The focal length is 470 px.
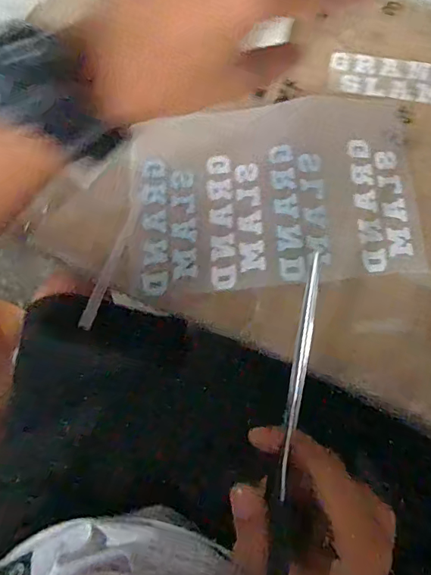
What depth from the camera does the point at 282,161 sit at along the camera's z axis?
28.8 cm

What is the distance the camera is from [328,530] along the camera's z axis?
0.243m

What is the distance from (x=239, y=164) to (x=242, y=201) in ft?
0.085

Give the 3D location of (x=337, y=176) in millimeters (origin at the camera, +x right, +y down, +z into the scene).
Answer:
(78, -71, 286)

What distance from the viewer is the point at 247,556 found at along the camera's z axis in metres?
0.240

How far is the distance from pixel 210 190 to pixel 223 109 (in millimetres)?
59

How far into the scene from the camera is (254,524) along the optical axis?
0.796 ft

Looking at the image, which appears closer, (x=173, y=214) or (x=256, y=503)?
(x=256, y=503)

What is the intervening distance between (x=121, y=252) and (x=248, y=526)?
163 mm

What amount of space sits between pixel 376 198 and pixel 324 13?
0.471 feet

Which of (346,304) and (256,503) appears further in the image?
(346,304)

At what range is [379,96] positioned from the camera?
0.984ft

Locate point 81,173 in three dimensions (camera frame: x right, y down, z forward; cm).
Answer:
(-8.4, -7.2, 29.6)

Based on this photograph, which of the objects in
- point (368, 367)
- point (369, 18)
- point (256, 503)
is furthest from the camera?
point (369, 18)

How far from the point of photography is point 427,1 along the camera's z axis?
307 millimetres

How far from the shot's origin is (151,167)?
302 mm

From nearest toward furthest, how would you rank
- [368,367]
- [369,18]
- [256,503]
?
[256,503]
[368,367]
[369,18]

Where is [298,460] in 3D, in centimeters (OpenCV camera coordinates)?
(4.3, 8.7, 24.8)

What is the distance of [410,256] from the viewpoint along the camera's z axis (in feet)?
0.925

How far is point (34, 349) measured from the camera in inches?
12.55

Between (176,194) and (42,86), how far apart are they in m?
0.119

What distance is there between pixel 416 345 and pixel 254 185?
5.50 inches

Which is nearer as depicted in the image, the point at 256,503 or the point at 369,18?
the point at 256,503
